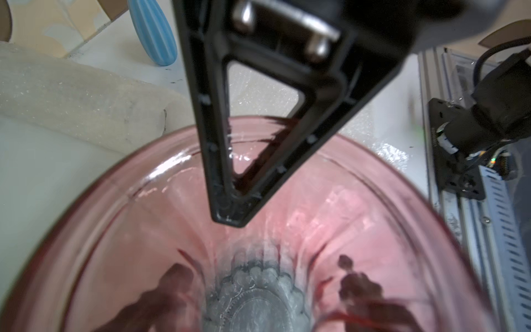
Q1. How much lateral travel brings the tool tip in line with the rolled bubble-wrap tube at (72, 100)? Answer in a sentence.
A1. In the left-right direction, the rolled bubble-wrap tube at (72, 100) is displaced from the claw by 240 mm to the left.

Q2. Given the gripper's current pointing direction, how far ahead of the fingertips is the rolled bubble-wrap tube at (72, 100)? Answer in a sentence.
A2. Along the tool axis, the rolled bubble-wrap tube at (72, 100) sits beyond the tool tip by 177 mm.

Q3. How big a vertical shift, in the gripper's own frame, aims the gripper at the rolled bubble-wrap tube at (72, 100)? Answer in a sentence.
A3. In the wrist view, the vertical jog that puts the tool tip in line with the rolled bubble-wrap tube at (72, 100) is 51 mm up.

